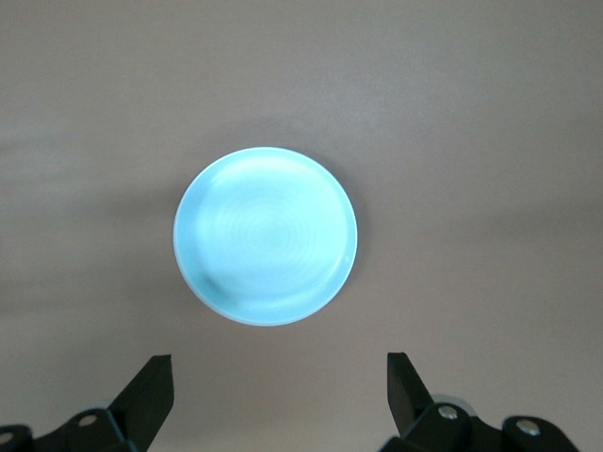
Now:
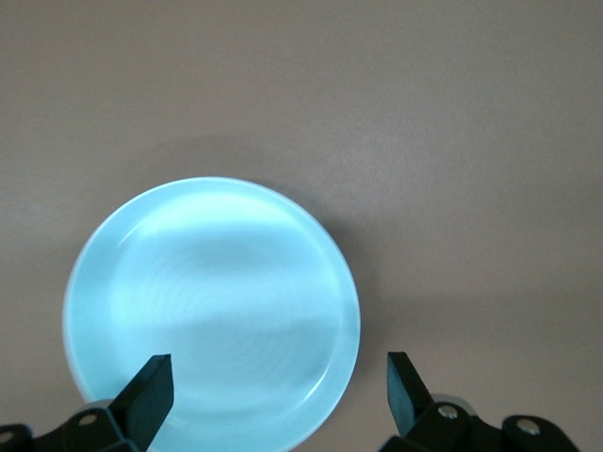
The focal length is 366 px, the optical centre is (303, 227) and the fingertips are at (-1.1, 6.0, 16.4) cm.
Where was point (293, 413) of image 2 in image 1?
[315, 293]
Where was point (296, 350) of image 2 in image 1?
[316, 255]
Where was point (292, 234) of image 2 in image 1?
[314, 182]
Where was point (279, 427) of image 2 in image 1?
[306, 301]
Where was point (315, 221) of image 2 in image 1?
[329, 174]
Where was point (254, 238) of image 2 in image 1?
[290, 185]
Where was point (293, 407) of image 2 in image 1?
[314, 289]
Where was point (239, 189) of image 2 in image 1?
[279, 154]
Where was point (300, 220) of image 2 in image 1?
[319, 173]
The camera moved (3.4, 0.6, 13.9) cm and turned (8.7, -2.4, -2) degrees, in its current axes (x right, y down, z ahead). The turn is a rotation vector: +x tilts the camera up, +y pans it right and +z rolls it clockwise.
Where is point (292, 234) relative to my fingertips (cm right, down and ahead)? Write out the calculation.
Match in image 1: (314, 182)
Lens distortion: small
Without the rotation = (314, 182) rotated by (-8.7, 2.4, 2) degrees = (330, 238)
Shift in x = 330 - 292 = 38 px
Pixels from centre = 330 - 303 = 27 px
Depth = (focal length * move right - pixels from centre * move ahead) / shift = (366 * 3.4 - 27 * 13.9) / 38 = (1244.4 - 375.3) / 38 = 869.1 / 38 = 22.9 cm
Right of the camera = (x - centre x) * depth / focal length = (292 - 303) * 22.9 / 366 = -0.7 cm
Down from the camera = (y - centre y) * depth / focal length = (234 - 227) * 22.9 / 366 = 0.4 cm
From the fingertips = (right, down, depth) - fingertips = (-0.7, 0.4, 22.9) - (-1.1, 6.0, 16.4) = (0.4, -5.6, 6.5) cm
Would closing now pinch that exact spot? no
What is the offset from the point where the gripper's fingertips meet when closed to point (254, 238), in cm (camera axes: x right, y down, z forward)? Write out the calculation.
Match in image 1: (290, 185)
Lens distortion: small
Without the rotation = (290, 185) rotated by (-8.7, 2.4, 2) degrees = (306, 241)
Shift in x = 306 - 254 = 52 px
Pixels from centre = 306 - 303 = 3 px
Depth = (focal length * move right - pixels from centre * move ahead) / shift = (366 * 3.4 - 3 * 13.9) / 52 = (1244.4 - 41.7) / 52 = 1202.7 / 52 = 23.1 cm
Right of the camera = (x - centre x) * depth / focal length = (254 - 303) * 23.1 / 366 = -3.1 cm
Down from the camera = (y - centre y) * depth / focal length = (238 - 227) * 23.1 / 366 = 0.7 cm
From the fingertips = (right, down, depth) - fingertips = (-3.1, 0.7, 23.1) - (-1.1, 6.0, 16.4) = (-2.0, -5.3, 6.7) cm
Would closing now pinch that exact spot? no
